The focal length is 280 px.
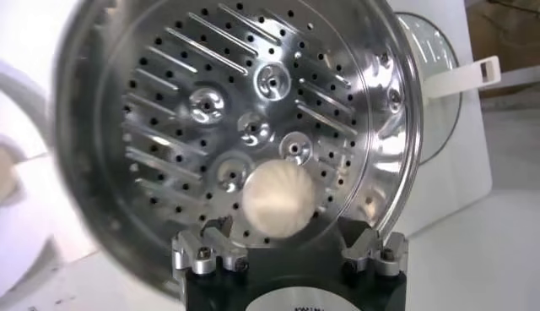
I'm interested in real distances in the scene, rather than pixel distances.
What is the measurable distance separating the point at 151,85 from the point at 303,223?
0.636 ft

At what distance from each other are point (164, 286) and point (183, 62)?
0.633 feet

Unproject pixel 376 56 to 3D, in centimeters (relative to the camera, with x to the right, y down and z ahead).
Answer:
(10.5, -10.4, 28.3)

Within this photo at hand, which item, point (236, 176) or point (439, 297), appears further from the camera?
point (439, 297)

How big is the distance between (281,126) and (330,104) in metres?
0.063

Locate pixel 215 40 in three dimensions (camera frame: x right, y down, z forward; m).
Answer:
(-0.055, -0.113, 0.268)

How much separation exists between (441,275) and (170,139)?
0.415 m

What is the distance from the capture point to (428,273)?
1.365 ft

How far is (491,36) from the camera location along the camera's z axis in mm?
1384

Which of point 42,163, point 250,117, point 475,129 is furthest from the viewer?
point 475,129

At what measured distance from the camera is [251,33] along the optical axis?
27.7 cm

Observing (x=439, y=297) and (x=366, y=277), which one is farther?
(x=439, y=297)

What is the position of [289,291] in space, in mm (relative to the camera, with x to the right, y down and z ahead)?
(8, 60, 127)

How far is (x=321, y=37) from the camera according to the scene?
0.982 ft

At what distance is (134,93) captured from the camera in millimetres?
252

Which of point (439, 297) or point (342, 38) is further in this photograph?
point (439, 297)

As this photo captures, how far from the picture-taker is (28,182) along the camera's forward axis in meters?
0.194

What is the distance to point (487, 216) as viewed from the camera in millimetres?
513

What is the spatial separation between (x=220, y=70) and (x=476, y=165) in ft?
1.993

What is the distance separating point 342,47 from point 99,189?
0.271 meters

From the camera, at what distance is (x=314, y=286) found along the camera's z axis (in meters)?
0.132

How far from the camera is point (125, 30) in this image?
23.0cm

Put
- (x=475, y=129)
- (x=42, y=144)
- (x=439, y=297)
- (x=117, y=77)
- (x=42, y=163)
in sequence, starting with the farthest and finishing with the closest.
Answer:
(x=475, y=129), (x=439, y=297), (x=42, y=144), (x=117, y=77), (x=42, y=163)
